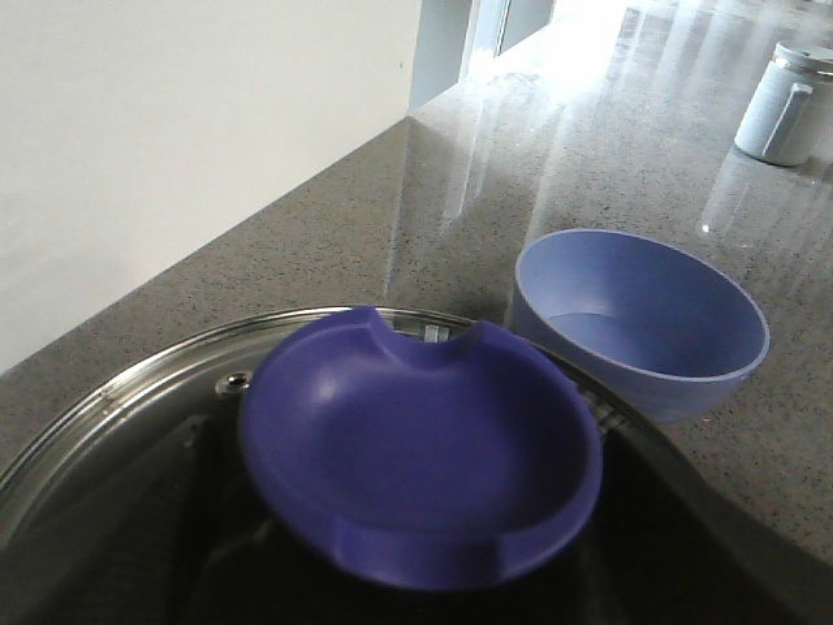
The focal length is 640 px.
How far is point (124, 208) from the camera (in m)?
0.40
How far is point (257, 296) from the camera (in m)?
0.44
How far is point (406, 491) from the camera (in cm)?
10.1
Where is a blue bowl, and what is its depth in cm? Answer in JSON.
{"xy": [620, 302], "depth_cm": 46.0}
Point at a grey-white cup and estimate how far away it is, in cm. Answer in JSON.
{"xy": [788, 111], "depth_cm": 75.3}
